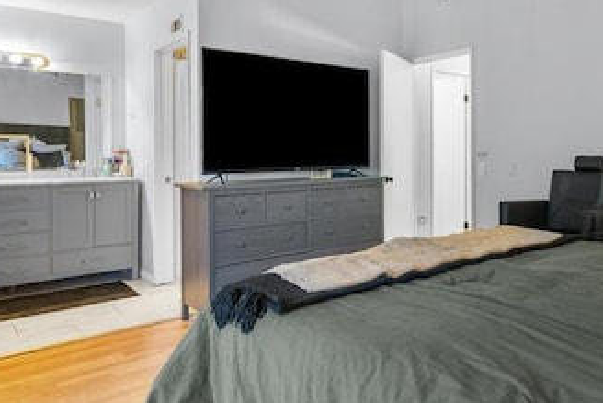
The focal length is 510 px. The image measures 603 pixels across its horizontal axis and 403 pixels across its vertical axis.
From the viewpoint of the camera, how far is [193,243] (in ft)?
12.2

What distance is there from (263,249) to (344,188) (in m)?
0.83

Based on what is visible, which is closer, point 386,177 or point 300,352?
point 300,352

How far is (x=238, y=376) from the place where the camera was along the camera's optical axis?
1351 millimetres

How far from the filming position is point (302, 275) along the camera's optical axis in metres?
1.51

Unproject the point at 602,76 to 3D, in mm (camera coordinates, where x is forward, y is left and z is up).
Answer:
(3051, -2005, 832)

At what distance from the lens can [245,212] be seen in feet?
11.9

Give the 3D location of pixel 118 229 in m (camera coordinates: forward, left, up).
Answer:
(4.80, 1.52, -0.21)

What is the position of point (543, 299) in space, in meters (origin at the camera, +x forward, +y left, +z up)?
(1.31, -0.66, -0.26)

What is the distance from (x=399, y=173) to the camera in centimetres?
446

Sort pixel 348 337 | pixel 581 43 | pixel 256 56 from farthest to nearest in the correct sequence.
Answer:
pixel 256 56, pixel 581 43, pixel 348 337

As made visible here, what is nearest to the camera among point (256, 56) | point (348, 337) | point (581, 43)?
point (348, 337)

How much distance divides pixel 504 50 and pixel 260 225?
90.1 inches

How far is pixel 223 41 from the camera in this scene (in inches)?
153

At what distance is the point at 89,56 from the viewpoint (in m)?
4.99

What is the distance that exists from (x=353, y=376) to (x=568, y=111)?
3047 millimetres

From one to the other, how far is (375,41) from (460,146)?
1.70 metres

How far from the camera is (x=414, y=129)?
458cm

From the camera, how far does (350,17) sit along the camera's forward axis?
14.6 ft

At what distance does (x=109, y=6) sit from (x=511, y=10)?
3374 millimetres

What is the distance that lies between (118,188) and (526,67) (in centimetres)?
355

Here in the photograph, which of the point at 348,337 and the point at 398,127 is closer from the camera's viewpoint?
the point at 348,337

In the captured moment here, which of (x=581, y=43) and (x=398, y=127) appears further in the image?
(x=398, y=127)
